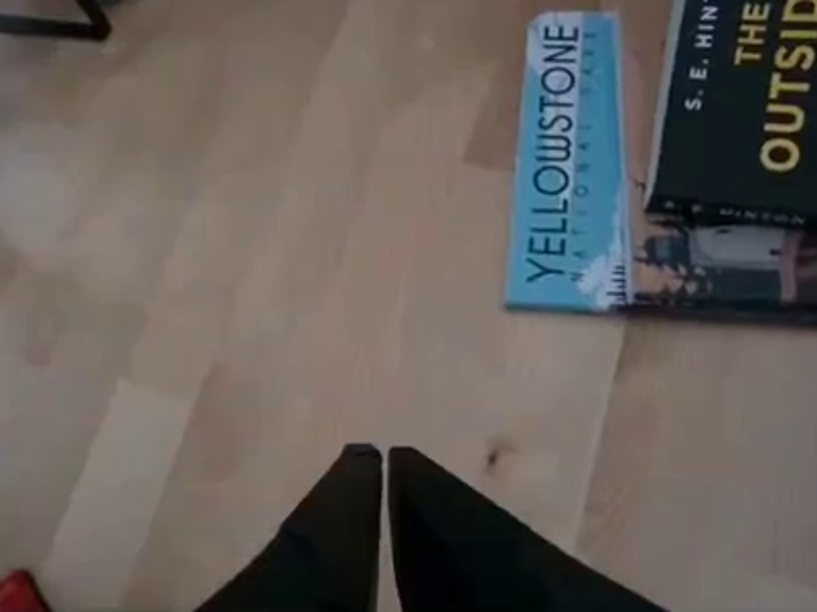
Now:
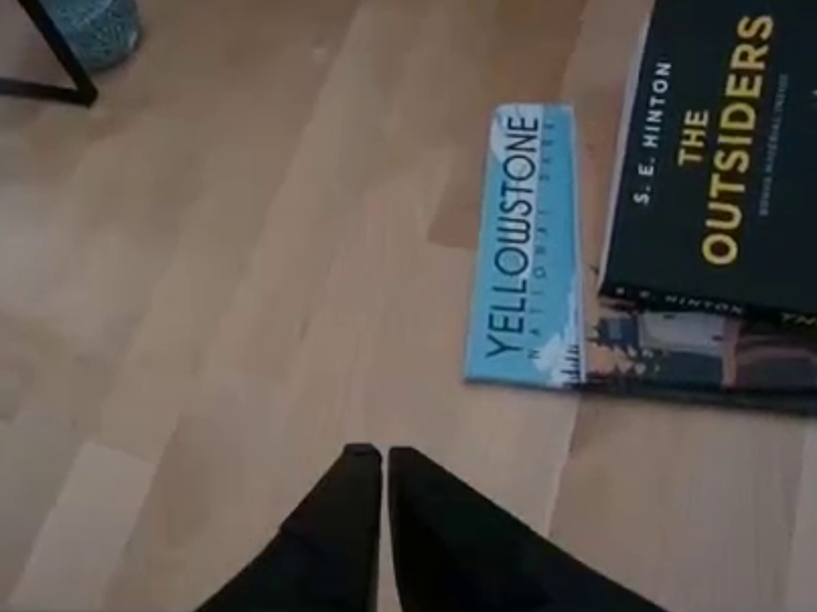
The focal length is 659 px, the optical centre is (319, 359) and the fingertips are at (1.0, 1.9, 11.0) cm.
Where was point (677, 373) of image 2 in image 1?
[732, 291]
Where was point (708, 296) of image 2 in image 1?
[766, 207]
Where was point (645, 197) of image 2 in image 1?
[697, 103]
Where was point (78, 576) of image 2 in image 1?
[118, 523]
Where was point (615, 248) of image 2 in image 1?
[664, 160]
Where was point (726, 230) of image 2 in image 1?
[788, 133]
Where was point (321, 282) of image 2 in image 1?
[352, 213]
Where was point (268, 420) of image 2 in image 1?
[303, 358]
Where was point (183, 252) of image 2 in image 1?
[206, 189]
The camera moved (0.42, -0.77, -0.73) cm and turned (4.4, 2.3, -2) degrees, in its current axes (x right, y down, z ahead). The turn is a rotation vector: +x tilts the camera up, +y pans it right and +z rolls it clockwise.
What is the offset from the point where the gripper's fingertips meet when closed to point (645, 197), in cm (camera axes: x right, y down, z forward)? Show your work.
In image 1: (697, 103)
Lens distortion: small, but the shift is too small to rely on once the turn is undone
Estimated depth ≈ 28.9 cm
Right of the camera ≈ 14.5 cm
Down from the camera ≈ -7.2 cm
From the fingertips = (right, down, depth) − fingertips = (14.5, -7.2, 28.9) − (1.0, 1.9, 11.0) = (13.5, -9.1, 17.9) cm
Between the fingers? no
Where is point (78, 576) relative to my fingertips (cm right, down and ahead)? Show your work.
In image 1: (118, 523)
Lens distortion: small, but the shift is too small to rely on once the turn is undone
Estimated depth ≈ 29.4 cm
Right of the camera = (x − centre x) × depth / focal length = (78 − 319) × 29.4 / 659 = -10.8 cm
Down from the camera = (y − centre y) × depth / focal length = (576 − 359) × 29.4 / 659 = 9.7 cm
From the fingertips = (right, down, depth) − fingertips = (-10.8, 9.7, 29.4) − (1.0, 1.9, 11.0) = (-11.8, 7.8, 18.4) cm
Between the fingers? no
